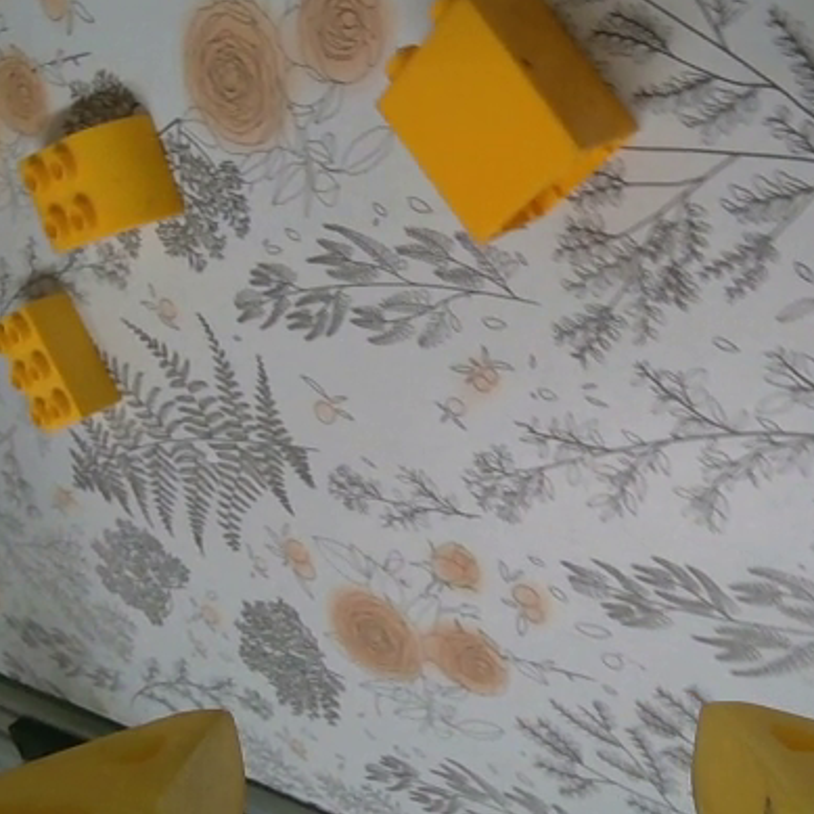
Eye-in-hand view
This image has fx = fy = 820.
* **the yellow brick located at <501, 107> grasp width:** 4 cm
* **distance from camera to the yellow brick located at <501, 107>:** 16 cm
